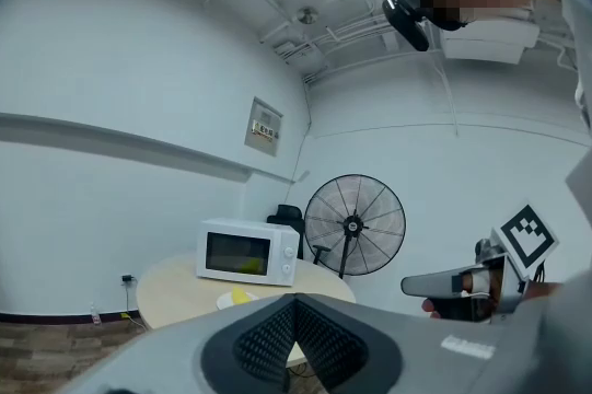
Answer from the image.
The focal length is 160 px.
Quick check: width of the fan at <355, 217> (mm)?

around 796 mm

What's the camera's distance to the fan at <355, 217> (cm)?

around 123.1 cm

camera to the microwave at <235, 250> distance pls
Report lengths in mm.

around 682 mm

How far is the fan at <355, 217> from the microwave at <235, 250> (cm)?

around 93.1 cm

